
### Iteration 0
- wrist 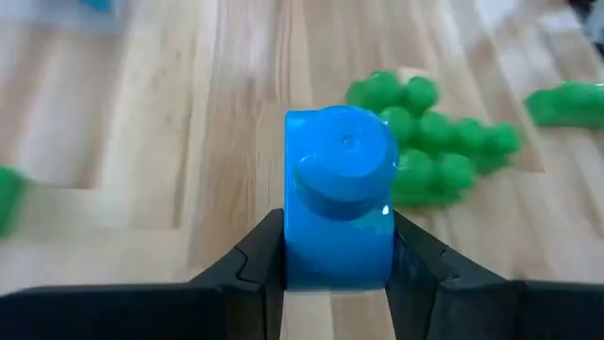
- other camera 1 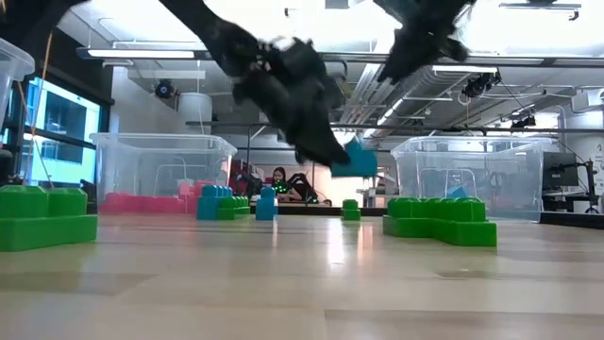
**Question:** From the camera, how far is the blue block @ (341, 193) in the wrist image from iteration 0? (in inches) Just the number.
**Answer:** 3.0

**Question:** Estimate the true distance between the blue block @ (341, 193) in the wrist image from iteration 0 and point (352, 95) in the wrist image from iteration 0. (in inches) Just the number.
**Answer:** 6.9


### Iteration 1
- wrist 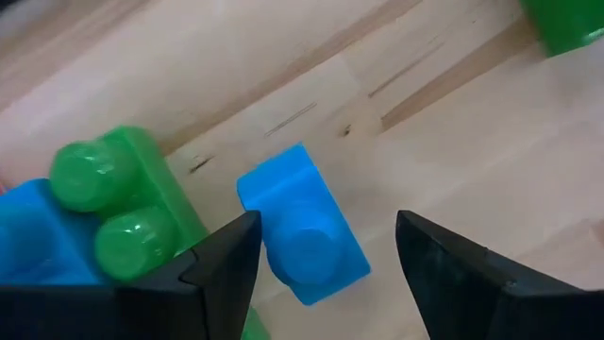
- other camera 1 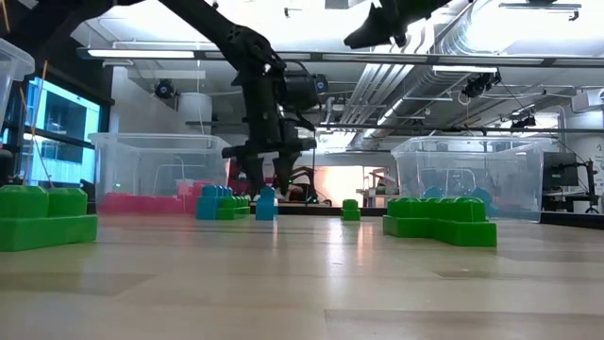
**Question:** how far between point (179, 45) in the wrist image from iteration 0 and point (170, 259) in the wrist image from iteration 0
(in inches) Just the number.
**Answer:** 6.2


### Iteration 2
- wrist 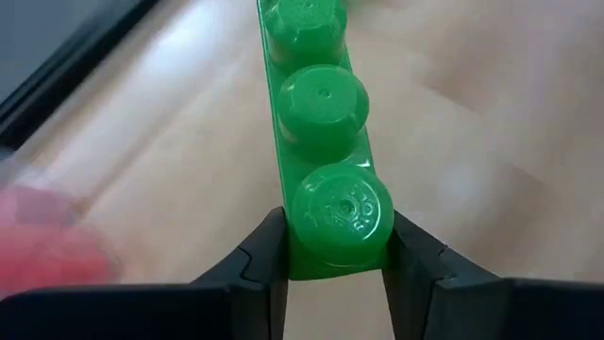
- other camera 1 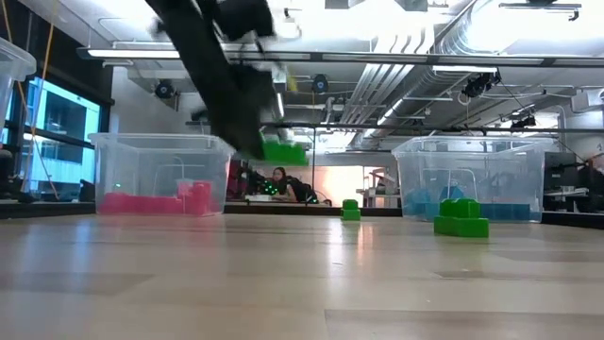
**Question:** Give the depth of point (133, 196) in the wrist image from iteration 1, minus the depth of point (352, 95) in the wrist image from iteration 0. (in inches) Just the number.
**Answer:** -4.3

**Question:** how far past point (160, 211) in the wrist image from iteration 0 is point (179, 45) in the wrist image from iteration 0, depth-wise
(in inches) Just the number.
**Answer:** 2.0

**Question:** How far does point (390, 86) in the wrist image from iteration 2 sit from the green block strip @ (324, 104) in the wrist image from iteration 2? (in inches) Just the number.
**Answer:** 6.2

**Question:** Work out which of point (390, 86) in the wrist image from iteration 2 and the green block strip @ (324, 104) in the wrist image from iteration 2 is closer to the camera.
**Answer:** green block strip @ (324, 104) in the wrist image from iteration 2

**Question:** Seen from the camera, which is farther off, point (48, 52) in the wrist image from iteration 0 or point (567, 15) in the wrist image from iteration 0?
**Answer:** point (567, 15) in the wrist image from iteration 0

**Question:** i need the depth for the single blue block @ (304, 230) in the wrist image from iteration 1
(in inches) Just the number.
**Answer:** 3.8

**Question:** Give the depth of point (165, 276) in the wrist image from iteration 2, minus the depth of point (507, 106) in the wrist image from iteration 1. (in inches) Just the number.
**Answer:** 2.2

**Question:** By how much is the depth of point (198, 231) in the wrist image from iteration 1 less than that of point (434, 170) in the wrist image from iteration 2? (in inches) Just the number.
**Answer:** 2.4

